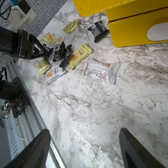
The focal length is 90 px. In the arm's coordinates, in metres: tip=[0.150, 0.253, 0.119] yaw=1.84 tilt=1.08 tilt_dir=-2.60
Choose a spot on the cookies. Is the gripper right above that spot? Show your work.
Cookies: at (80, 56)
Where the gripper would land: (110, 139)
Gap right in the picture ≈ -0.064 m
Gap up in the picture ≈ 0.216 m
Picture right, in the arm's axes = (cos(yaw), sin(yaw)) = (cos(1.84), sin(1.84)) = (-0.266, 0.964)
Picture up, in the arm's axes = (-sin(yaw), cos(yaw)) = (-0.964, -0.266)
Move = gap right · picture right + gap up · picture up = -0.064 · (-0.266, 0.964) + 0.216 · (-0.964, -0.266) = (-0.191, -0.119) m
Goal = tip + move = (0.150, 0.253) + (-0.191, -0.119) = (-0.041, 0.134) m
Length of the move = √((-0.191)² + (-0.119)²) = 0.225 m
Lined up (within 0.02 m)? 0.225 ≥ 0.02, so no
